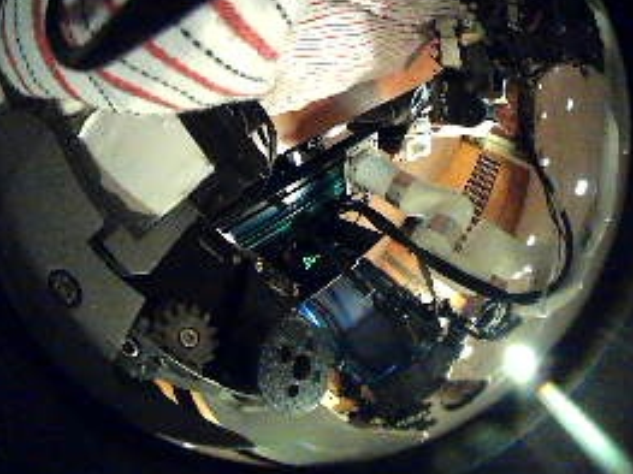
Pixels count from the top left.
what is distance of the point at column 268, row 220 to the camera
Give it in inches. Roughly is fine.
Maybe 17 inches.
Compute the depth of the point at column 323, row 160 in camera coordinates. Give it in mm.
Around 413 millimeters.
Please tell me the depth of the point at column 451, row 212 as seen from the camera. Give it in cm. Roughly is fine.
Looks like 35 centimeters.
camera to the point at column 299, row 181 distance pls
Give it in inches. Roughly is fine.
About 16 inches.
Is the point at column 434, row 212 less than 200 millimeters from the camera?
no
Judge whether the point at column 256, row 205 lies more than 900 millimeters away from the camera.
no
